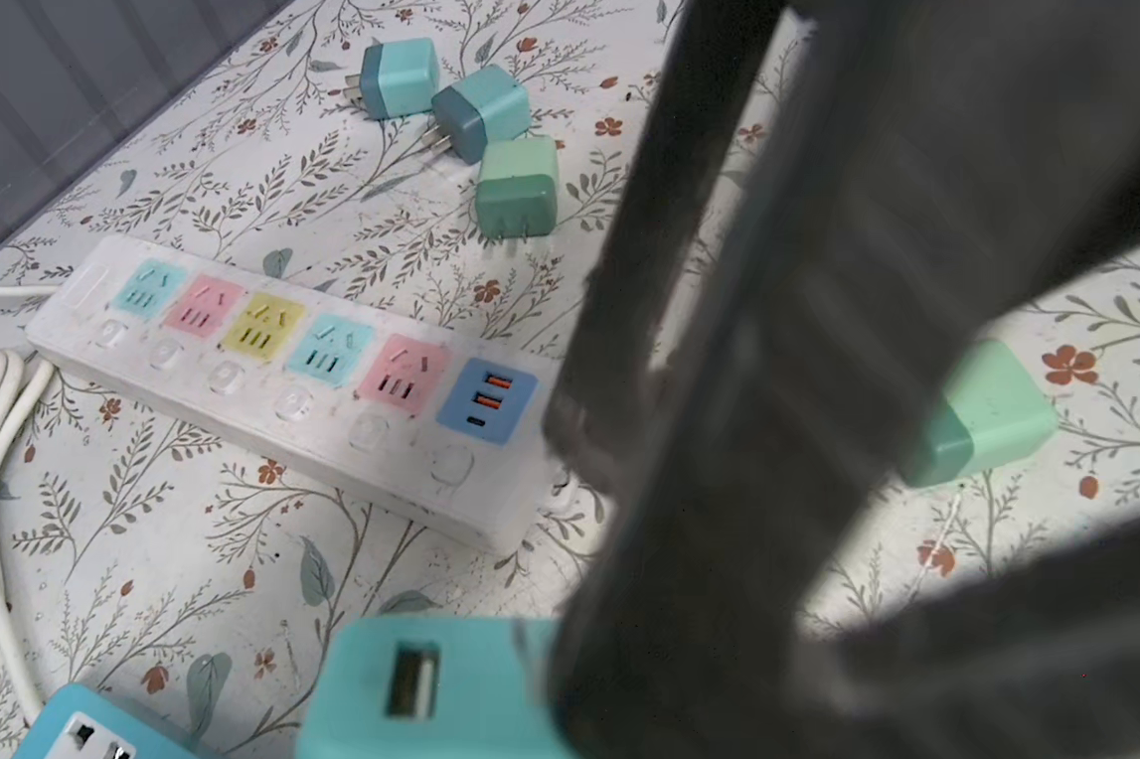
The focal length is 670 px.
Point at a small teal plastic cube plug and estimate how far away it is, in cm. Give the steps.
Location: (482, 106)
Endpoints: (443, 136), (522, 86)
Size in pixels = √((522 - 443)² + (136 - 86)²) = 93 px
Real size ≈ 5.2 cm
Distance from the camera = focal length × real size / size in pixels = 670 × 5.2 / 93 = 37.5 cm
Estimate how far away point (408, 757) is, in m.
0.064
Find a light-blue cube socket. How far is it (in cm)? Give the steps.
Location: (397, 81)
Endpoints: (357, 83), (438, 75)
Size in pixels = √((438 - 357)² + (83 - 75)²) = 81 px
Real size ≈ 5.2 cm
Distance from the camera = focal length × real size / size in pixels = 670 × 5.2 / 81 = 43.0 cm
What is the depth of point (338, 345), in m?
0.313
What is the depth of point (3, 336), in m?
0.418
